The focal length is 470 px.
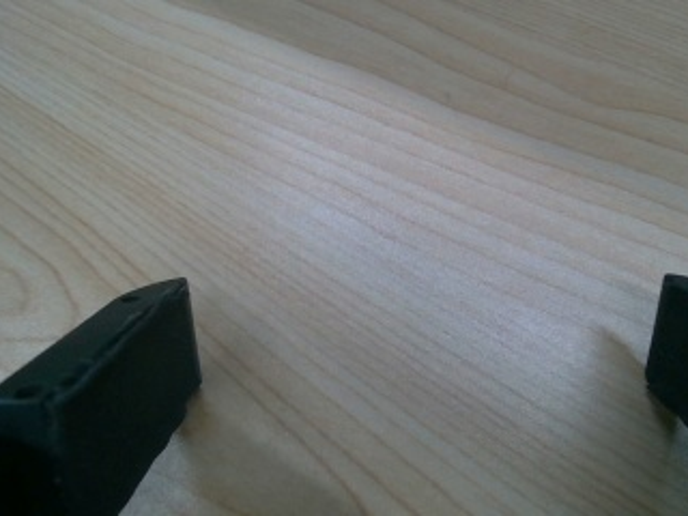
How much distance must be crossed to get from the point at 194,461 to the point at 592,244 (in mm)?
101

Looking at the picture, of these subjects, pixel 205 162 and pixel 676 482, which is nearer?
pixel 676 482

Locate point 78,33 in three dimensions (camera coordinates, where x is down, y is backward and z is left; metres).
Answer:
(-0.071, -0.153, 0.083)

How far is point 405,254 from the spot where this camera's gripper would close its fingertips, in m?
0.008

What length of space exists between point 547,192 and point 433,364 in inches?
2.13

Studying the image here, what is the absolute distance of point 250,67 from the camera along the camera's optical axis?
142 mm

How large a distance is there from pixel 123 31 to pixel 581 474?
0.175 m

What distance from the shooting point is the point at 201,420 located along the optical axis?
0.099 m

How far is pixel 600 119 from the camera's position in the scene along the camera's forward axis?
0.409ft

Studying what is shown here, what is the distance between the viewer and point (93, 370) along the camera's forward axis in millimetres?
61

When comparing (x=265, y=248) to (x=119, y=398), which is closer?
(x=119, y=398)

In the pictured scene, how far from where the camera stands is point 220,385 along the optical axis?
0.333 feet

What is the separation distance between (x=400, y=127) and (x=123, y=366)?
0.303 feet

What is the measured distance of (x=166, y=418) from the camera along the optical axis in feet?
0.252

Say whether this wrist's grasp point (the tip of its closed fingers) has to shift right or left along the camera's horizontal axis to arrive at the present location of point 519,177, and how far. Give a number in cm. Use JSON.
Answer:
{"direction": "right", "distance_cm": 2.8}

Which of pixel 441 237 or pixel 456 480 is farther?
pixel 441 237

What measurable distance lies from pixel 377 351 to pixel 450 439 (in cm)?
2.3

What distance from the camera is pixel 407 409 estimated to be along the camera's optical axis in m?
0.096

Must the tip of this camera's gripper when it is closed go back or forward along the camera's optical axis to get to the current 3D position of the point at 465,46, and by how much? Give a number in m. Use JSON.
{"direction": "forward", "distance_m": 0.029}

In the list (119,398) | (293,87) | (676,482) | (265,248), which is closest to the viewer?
(119,398)

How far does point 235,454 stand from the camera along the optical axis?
0.313ft

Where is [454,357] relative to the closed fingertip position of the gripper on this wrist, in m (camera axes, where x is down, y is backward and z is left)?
(0.015, 0.012, -0.006)

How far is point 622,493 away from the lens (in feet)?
0.281

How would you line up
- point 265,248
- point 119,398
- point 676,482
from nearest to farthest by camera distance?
point 119,398, point 676,482, point 265,248

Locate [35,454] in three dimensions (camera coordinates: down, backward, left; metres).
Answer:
(0.022, -0.056, 0.035)

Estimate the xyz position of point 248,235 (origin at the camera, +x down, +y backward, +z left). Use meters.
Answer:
(-0.006, -0.117, 0.023)
